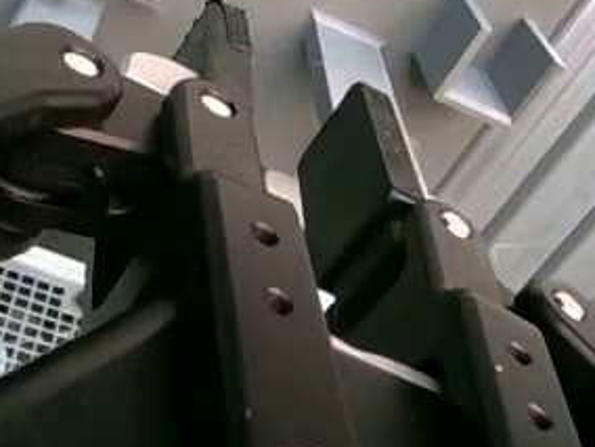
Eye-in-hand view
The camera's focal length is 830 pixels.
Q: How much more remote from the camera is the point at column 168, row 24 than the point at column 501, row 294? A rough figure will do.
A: 21 centimeters
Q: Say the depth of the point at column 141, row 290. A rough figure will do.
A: 10 centimeters
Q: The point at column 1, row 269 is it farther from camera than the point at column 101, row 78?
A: yes
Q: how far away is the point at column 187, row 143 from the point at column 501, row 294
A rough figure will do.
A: 5 centimeters
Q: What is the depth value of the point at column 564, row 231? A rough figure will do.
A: 42 centimeters
